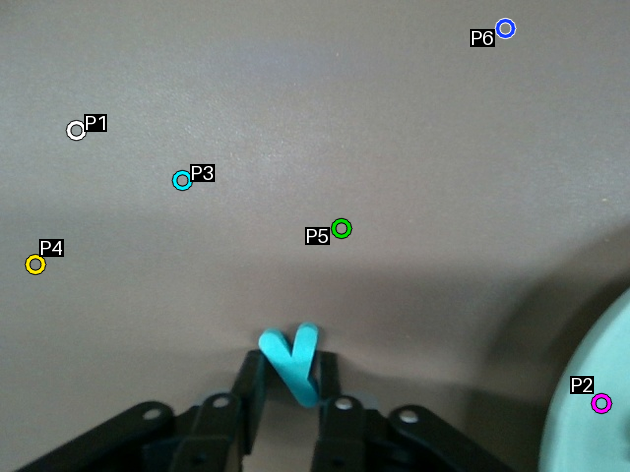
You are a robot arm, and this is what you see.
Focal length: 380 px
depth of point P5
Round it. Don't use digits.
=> Fifteen centimetres.
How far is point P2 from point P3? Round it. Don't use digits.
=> Nineteen centimetres.
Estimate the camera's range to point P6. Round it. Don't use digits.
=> Fifteen centimetres.
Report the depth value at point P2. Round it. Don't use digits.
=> Fourteen centimetres.
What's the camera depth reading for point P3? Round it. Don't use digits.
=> Sixteen centimetres.
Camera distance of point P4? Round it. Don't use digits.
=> Sixteen centimetres.
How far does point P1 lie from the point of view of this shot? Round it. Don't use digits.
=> Sixteen centimetres.
